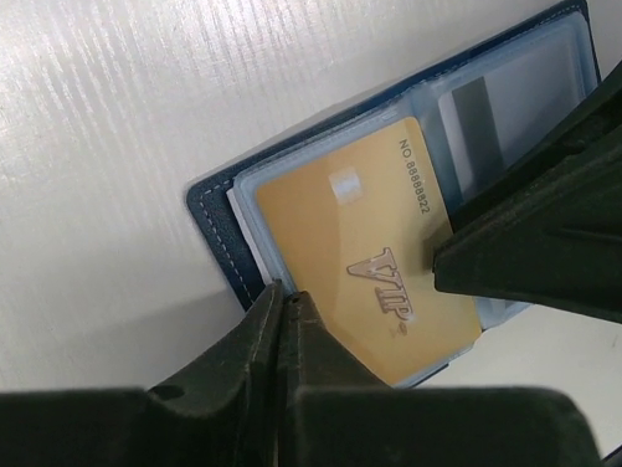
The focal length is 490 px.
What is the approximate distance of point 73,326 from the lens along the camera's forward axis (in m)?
0.134

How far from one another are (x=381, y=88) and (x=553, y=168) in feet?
0.187

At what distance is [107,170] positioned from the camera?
0.129 meters

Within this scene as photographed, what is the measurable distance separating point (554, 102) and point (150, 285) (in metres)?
0.148

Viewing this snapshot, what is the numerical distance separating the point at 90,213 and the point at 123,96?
3.2 cm

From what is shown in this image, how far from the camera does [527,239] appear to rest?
133 millimetres

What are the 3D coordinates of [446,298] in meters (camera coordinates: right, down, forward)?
(0.046, 0.022, 0.166)

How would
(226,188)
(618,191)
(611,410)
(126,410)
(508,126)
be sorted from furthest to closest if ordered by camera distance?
(611,410), (508,126), (226,188), (618,191), (126,410)

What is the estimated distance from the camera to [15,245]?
124mm

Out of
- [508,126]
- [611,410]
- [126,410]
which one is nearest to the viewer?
[126,410]

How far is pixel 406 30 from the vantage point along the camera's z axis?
15.4 centimetres

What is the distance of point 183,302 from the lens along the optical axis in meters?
0.145

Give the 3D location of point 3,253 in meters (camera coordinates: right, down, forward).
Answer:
(-0.079, 0.005, 0.123)

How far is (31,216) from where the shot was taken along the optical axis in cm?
12.4

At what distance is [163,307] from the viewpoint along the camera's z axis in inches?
5.62

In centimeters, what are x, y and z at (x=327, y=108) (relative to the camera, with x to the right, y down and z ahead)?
(0.5, -3.8, 14.9)

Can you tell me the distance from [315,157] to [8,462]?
0.122m

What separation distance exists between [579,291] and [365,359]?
0.223 feet

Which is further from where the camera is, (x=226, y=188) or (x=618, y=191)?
(x=226, y=188)

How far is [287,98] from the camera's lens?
0.144 meters

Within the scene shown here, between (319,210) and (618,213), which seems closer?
(618,213)

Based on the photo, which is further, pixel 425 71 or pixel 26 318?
pixel 425 71
